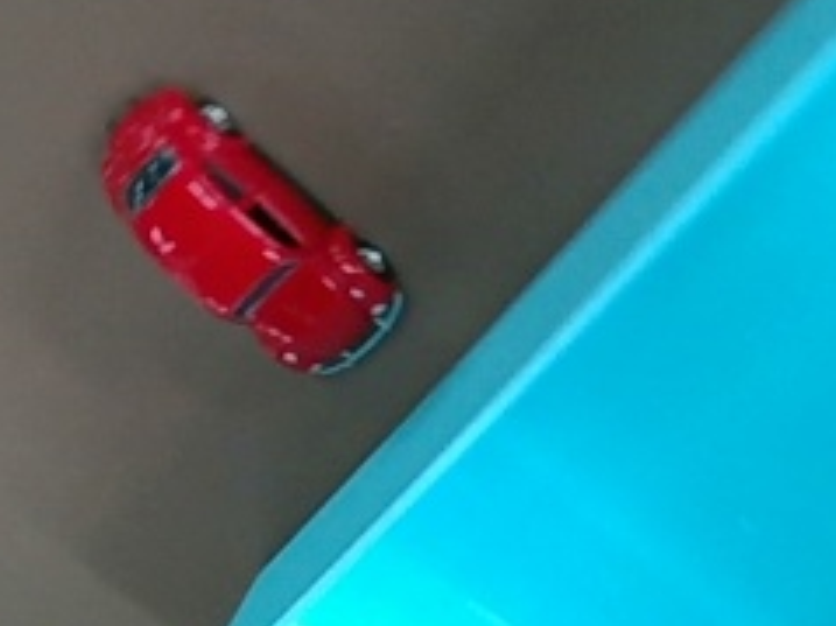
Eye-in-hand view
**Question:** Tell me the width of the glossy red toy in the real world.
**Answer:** about 4.3 cm

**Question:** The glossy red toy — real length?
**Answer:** about 10.2 cm

